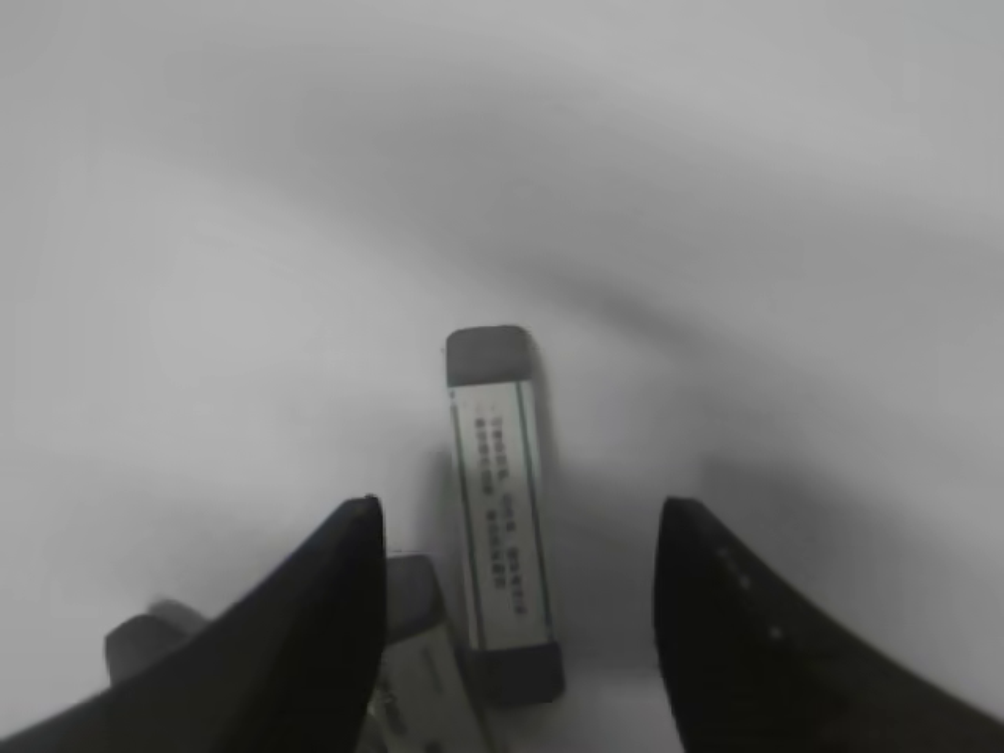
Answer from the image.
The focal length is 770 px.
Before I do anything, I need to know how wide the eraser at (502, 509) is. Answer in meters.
0.015 metres
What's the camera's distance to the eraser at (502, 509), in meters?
0.144 metres
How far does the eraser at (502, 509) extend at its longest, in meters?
0.070 metres
